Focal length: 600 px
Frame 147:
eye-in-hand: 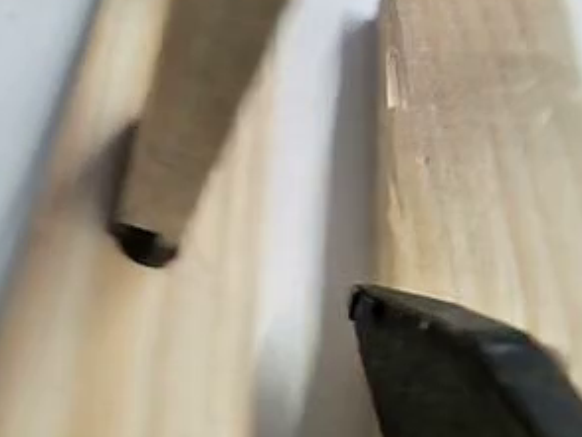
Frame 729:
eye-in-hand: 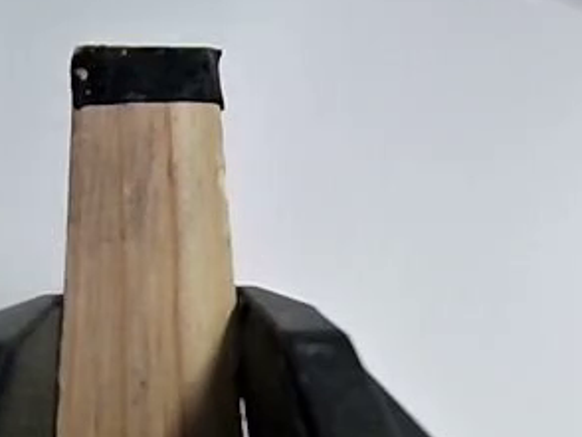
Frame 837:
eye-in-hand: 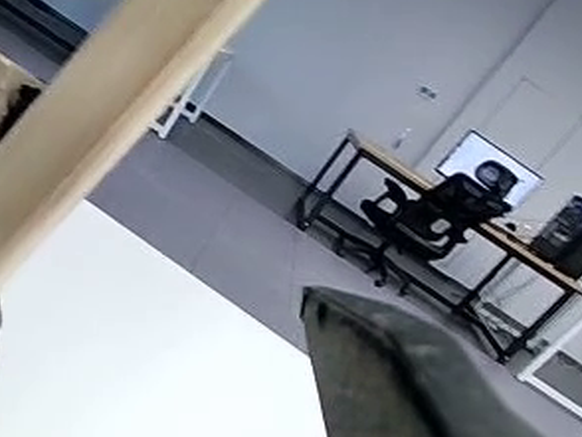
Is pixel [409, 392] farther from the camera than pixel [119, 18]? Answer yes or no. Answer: no
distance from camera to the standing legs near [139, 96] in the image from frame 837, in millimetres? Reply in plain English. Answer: The standing legs near [139, 96] in the image from frame 837 has a depth from the camera of 120 millimetres.
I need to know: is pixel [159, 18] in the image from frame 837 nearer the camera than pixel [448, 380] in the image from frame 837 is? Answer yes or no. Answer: no
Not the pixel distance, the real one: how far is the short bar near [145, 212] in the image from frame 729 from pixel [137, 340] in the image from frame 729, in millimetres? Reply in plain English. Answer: Between the short bar near [145, 212] in the image from frame 729 and pixel [137, 340] in the image from frame 729, the distance is 22 millimetres.
